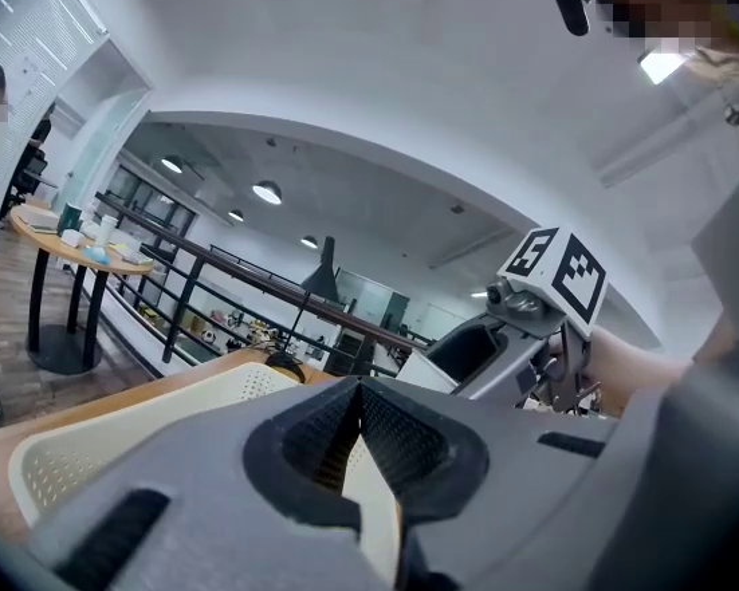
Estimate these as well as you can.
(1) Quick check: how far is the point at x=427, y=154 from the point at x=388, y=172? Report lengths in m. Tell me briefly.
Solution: I'd say 1.94m.
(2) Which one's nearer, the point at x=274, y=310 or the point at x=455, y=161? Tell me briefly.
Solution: Closer: the point at x=455, y=161
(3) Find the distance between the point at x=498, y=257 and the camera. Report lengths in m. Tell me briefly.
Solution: It's 4.13m away.
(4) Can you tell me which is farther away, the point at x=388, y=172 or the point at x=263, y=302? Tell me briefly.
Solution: the point at x=263, y=302
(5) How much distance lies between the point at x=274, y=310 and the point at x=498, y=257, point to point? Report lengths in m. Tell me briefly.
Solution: Looks like 5.91m.
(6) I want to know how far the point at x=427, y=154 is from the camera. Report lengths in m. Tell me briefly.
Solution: 1.18m, roughly.
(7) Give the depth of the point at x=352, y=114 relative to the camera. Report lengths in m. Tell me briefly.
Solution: I'd say 1.16m.
